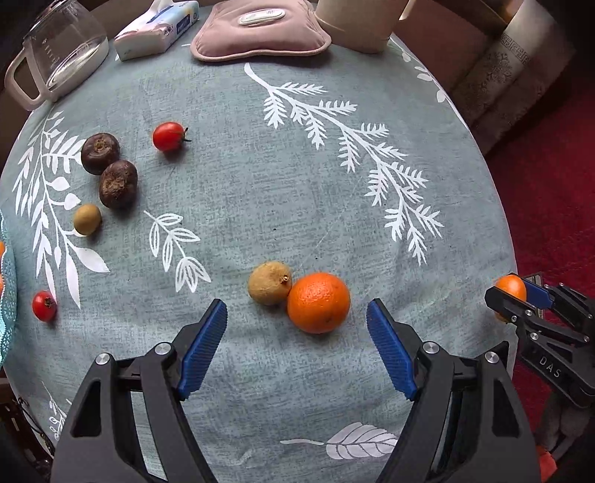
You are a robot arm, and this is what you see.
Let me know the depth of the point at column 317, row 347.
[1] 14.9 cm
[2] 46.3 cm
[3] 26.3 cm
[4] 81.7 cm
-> 1
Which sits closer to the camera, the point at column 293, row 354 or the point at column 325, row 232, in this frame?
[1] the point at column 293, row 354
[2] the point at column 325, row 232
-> 1
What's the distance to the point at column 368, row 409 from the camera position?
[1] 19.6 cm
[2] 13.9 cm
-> 2
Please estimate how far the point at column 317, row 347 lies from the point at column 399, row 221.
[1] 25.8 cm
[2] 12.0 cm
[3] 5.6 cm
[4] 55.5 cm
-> 2
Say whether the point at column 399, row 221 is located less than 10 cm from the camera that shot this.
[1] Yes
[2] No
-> 2
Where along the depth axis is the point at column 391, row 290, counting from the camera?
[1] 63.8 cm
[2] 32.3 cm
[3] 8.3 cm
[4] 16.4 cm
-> 4
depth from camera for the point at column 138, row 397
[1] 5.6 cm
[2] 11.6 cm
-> 2
